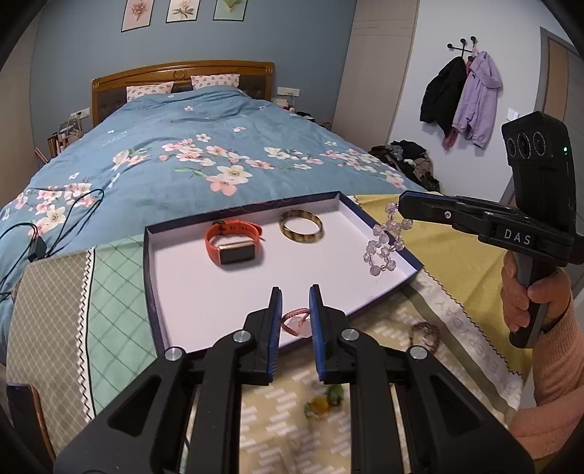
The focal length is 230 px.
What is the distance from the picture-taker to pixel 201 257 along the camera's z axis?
0.243 m

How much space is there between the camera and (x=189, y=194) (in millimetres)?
434

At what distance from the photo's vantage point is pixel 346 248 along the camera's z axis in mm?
297

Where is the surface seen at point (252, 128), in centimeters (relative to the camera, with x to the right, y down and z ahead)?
(-21.0, -53.6, 103.2)

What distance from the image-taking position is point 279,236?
0.294 m

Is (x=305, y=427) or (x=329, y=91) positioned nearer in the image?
(x=305, y=427)

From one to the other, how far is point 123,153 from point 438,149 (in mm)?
1946

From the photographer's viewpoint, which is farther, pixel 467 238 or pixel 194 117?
pixel 194 117

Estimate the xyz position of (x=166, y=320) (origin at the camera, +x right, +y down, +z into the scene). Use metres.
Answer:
(-0.120, 0.080, 0.175)

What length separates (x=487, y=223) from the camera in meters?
0.101

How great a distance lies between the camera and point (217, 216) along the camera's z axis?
0.271m

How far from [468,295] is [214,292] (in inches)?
13.62

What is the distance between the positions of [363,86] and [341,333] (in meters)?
2.508

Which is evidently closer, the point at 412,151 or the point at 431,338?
the point at 431,338

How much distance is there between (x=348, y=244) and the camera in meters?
0.305

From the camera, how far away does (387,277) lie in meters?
0.266

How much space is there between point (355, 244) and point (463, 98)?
1543mm

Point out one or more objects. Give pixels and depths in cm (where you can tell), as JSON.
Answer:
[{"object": "pink cord bracelet", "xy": [296, 325]}, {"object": "dark red bead bracelet", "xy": [425, 334]}, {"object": "black cable", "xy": [38, 248]}, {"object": "dark blue tray", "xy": [153, 277], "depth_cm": 19.8}, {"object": "amber bangle", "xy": [301, 226]}, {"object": "orange watch", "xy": [233, 244], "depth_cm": 23.2}]
